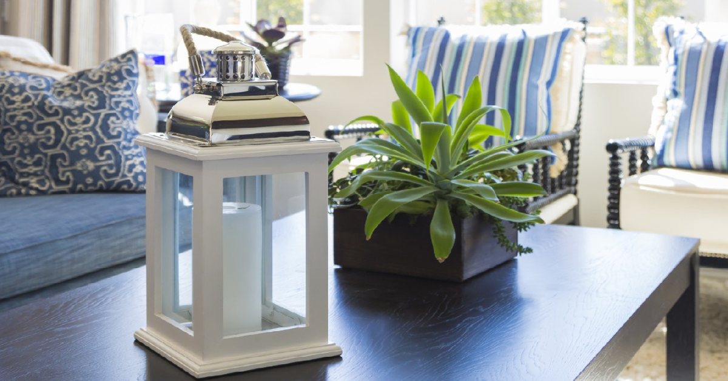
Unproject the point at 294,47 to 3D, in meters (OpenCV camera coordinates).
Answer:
(-0.37, -0.76, 3.82)

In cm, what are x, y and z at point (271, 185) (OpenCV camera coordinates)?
(-9, 0, 74)

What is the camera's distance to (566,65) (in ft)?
9.07

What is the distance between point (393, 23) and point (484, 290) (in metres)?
2.63

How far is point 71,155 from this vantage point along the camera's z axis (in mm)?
2031

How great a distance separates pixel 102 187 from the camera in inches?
81.2

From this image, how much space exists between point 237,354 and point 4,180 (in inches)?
62.0

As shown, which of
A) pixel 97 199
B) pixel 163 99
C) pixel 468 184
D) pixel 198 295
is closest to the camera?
pixel 198 295

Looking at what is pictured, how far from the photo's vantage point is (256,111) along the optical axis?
699mm

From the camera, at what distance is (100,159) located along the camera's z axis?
205cm

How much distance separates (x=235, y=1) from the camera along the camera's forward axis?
154 inches

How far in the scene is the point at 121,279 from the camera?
1.10 meters

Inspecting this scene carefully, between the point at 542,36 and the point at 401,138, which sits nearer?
the point at 401,138

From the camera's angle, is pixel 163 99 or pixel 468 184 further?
pixel 163 99

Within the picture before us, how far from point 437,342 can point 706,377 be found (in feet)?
4.26

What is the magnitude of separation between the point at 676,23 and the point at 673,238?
61.5 inches

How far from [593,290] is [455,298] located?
8.0 inches

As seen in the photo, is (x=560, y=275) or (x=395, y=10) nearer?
(x=560, y=275)

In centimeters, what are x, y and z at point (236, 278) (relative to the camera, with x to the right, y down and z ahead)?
(-13, 9, 74)

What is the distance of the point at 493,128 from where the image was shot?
1.16 m

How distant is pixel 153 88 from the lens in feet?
8.14

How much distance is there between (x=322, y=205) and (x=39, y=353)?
0.35 m

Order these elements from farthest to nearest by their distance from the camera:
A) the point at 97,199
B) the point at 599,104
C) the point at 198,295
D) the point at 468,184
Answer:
the point at 599,104 > the point at 97,199 > the point at 468,184 > the point at 198,295
